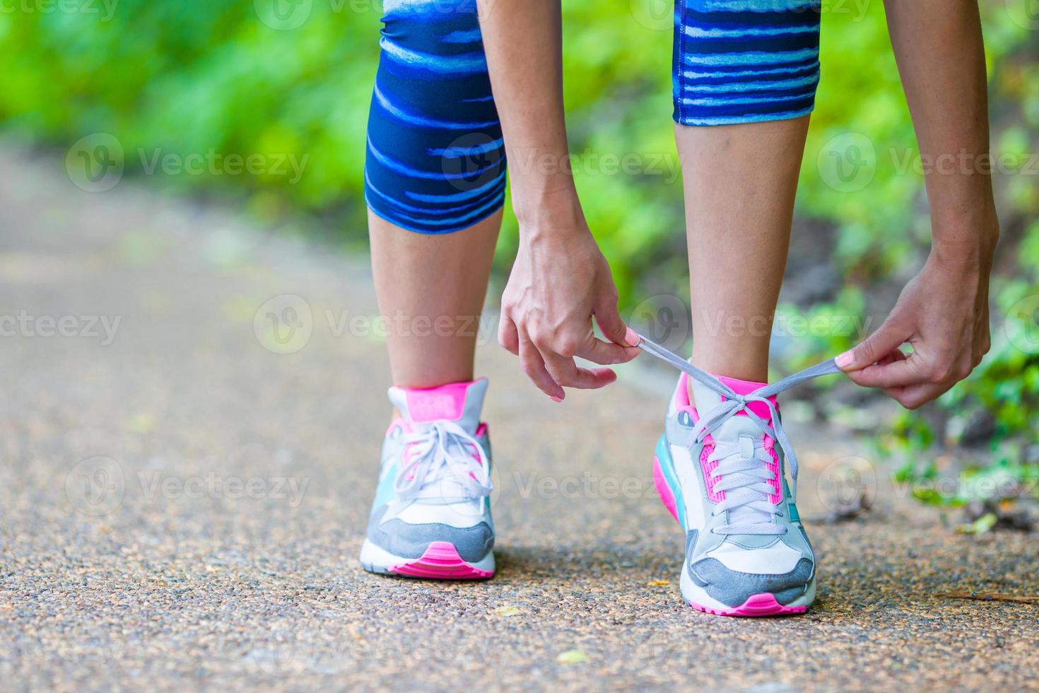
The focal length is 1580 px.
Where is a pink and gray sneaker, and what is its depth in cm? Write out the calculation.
Location: (734, 493)
Edge pixels: (711, 375), (758, 614)
Apparent size = √((758 − 711)² + (614 − 375)²) = 244 px
Real size ≈ 17.5 cm
Depth = focal length × real size ÷ apparent size = 1580 × 17.5 ÷ 244 = 113.3 cm
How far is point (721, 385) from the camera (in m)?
1.136
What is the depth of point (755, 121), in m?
1.117
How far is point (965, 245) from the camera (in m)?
1.131
